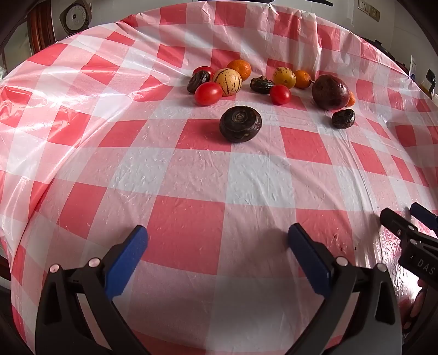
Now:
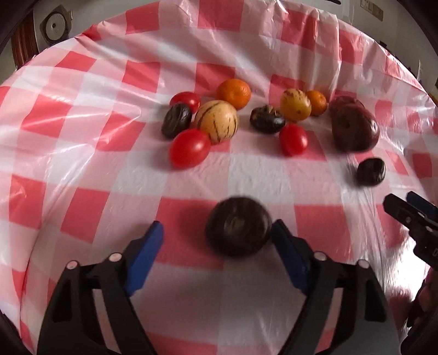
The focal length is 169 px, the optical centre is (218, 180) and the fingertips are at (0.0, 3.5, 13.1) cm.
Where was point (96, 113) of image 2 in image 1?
[137, 74]
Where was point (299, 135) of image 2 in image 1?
[283, 90]
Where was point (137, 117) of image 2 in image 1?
[166, 82]
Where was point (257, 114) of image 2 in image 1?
[255, 80]
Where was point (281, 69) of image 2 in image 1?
[274, 55]
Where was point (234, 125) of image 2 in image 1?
[238, 82]
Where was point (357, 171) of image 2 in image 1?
[332, 118]
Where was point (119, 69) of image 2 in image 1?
[153, 49]
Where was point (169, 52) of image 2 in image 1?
[192, 40]
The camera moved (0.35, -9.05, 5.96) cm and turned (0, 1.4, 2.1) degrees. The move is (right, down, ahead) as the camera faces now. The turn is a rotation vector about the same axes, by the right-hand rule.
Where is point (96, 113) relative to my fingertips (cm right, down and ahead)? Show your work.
Match in image 1: (137, 74)
Lens distortion: too large to triangulate
Depth by eye ~ 15.6 cm
Right of the camera ~ -15.2 cm
Down from the camera ~ -8.2 cm
Offset = (right, down, depth) - fingertips = (-15.2, -8.2, 15.6) - (0.0, 3.5, 13.1) = (-15.2, -11.7, 2.5) cm
Would closing now pinch that exact spot? no
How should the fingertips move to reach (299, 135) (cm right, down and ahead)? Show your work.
Match in image 1: (283, 90)
Lens distortion: too large to triangulate
Depth by eye ~ 15.2 cm
Right of the camera ~ 8.1 cm
Down from the camera ~ -4.6 cm
Offset = (right, down, depth) - fingertips = (8.1, -4.6, 15.2) - (0.0, 3.5, 13.1) = (8.1, -8.1, 2.1) cm
Would closing now pinch that exact spot? no
